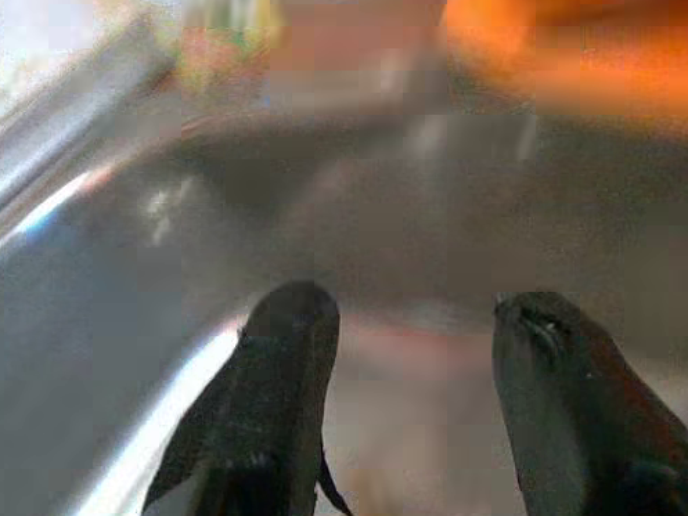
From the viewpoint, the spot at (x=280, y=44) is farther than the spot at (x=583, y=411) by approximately 25.5 cm.
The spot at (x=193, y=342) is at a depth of 36.1 cm.
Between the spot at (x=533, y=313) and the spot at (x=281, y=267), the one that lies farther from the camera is the spot at (x=281, y=267).
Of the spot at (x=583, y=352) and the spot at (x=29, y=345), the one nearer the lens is the spot at (x=583, y=352).
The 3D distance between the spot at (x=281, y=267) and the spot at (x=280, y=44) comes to 13.4 cm.
